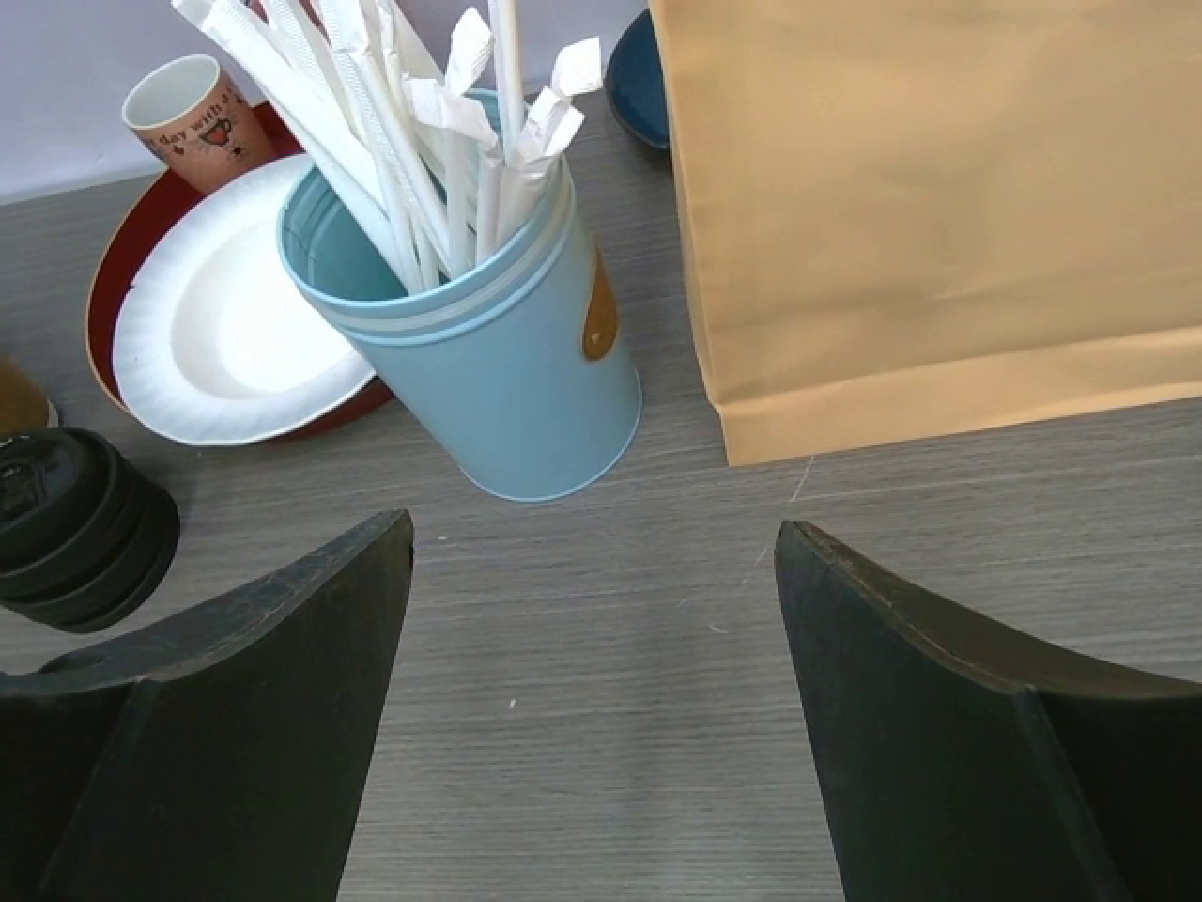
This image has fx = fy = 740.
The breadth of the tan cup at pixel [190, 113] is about 63 millimetres.
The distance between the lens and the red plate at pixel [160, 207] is 525 millimetres.
